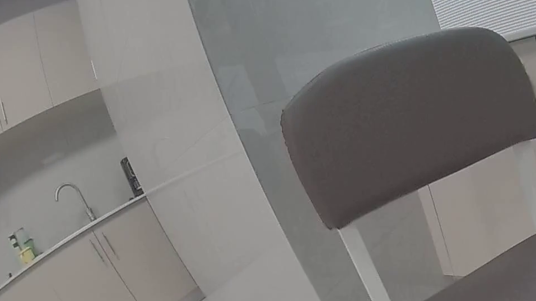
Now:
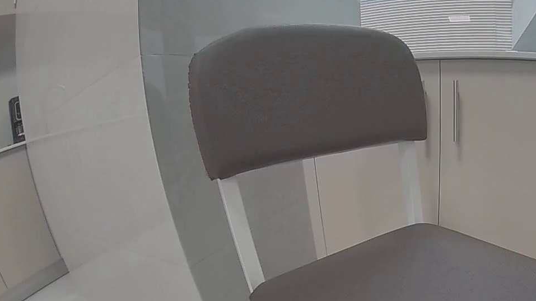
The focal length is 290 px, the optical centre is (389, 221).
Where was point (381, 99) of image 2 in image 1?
[486, 104]
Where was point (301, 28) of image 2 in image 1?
[383, 52]
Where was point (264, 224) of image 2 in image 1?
[384, 242]
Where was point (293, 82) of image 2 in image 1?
[390, 113]
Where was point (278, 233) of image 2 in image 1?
[398, 246]
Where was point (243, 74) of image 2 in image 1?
[338, 119]
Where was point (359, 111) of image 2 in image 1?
[467, 124]
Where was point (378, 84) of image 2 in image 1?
[480, 89]
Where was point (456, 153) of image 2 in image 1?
out of view
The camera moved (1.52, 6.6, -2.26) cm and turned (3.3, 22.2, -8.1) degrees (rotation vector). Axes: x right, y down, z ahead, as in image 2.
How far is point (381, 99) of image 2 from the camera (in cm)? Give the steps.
Same point in image 1: (486, 104)
Lens distortion: too large to triangulate
Depth by eye ≈ 46.6 cm
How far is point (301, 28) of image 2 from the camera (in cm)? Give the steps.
Same point in image 1: (383, 52)
Lens distortion: too large to triangulate
Depth by eye ≈ 36.3 cm
